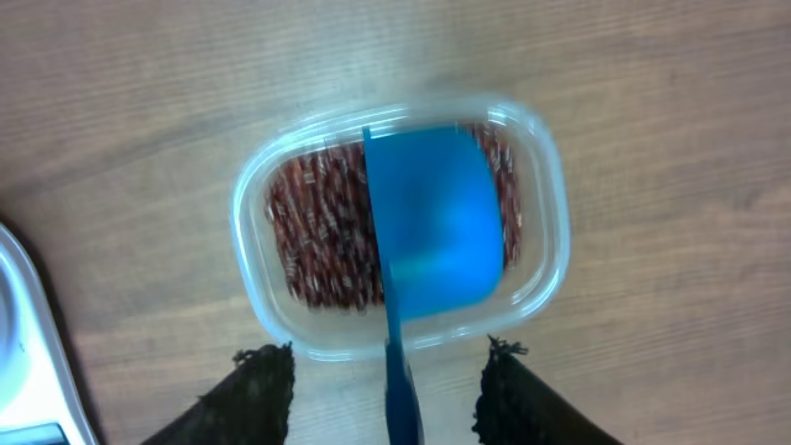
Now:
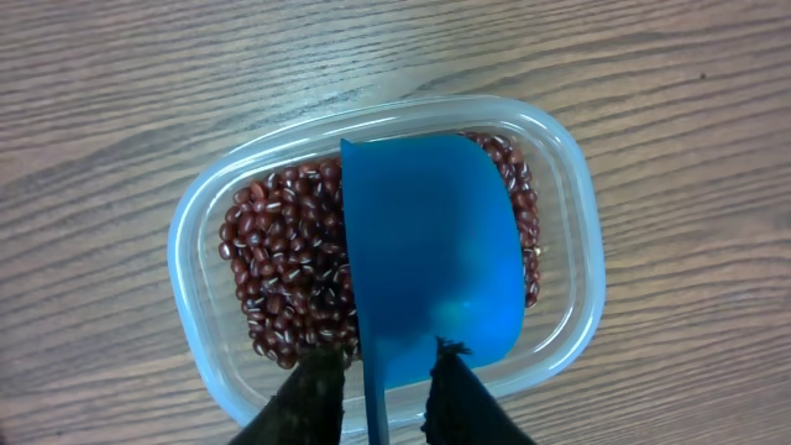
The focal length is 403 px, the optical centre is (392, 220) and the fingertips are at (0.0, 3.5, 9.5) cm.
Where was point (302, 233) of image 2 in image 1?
[330, 201]
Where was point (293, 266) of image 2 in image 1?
[323, 227]
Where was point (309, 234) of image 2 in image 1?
[336, 203]
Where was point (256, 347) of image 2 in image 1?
[292, 292]
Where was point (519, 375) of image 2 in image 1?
[500, 316]
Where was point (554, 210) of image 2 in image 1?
[532, 191]
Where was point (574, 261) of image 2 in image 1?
[547, 234]
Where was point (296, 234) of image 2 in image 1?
[326, 202]
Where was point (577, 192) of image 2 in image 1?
[550, 177]
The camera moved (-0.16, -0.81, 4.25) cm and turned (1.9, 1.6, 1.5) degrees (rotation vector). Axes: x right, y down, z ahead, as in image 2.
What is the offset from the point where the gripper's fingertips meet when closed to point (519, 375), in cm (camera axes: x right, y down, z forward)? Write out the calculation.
In image 1: (500, 316)
Lens distortion: small
Without the rotation = (500, 316) rotated by (-1.9, -1.6, -1.5) degrees = (492, 327)
Shift in y = 327 - 375 = -48 px
Pixels from centre = 327 - 220 = 107 px
Depth = (focal length * move down - pixels from centre * move ahead) / shift = (403 * (-0.81) - 107 * 4.25) / (-48) = (-326.43 - 454.75) / (-48) = -781.18 / (-48) = 16.3 cm
Right of the camera = (x - centre x) * depth / focal length = (519 - 392) * 16.3 / 403 = 5.1 cm
Down from the camera = (y - centre y) * depth / focal length = (375 - 220) * 16.3 / 403 = 6.3 cm
Offset = (right, down, depth) - fingertips = (5.1, 6.3, 16.3) - (0.0, 3.5, 9.5) = (5.1, 2.8, 6.8) cm
Is that point where the fingertips would close? no
